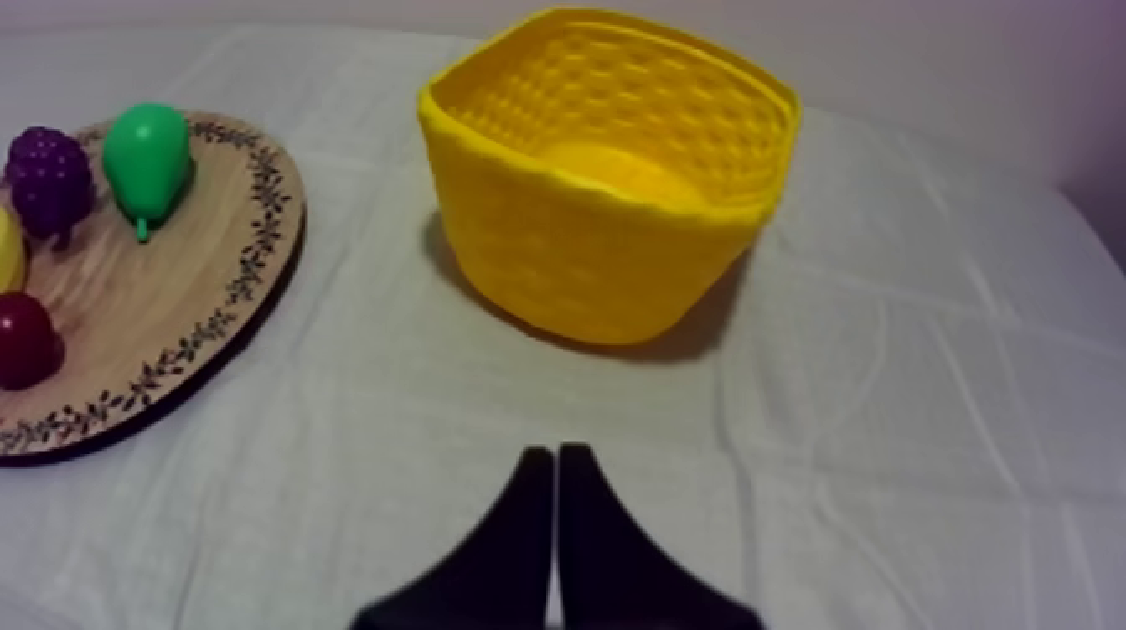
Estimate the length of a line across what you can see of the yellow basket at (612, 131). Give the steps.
Real size ≈ 16.2 cm
Opposite edges: (419, 116), (757, 229)
Size in the image = √((757 - 419)² + (229 - 116)²) = 356 px
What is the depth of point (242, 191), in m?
0.37
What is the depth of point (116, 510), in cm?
22.6
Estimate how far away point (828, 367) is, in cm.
36.7
